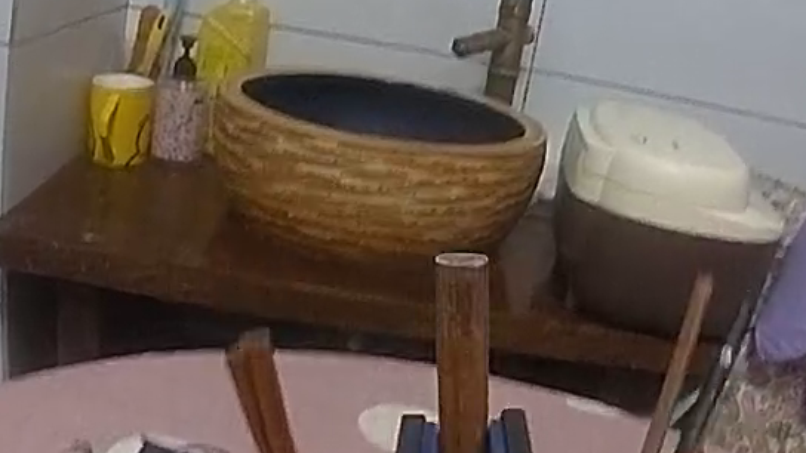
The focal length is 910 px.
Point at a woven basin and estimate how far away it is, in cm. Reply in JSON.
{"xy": [351, 166], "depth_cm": 87.7}
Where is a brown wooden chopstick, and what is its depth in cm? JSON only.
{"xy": [252, 366], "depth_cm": 25.8}
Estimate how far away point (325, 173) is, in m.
0.89
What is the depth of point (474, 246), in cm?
97.9
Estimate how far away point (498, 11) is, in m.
1.19
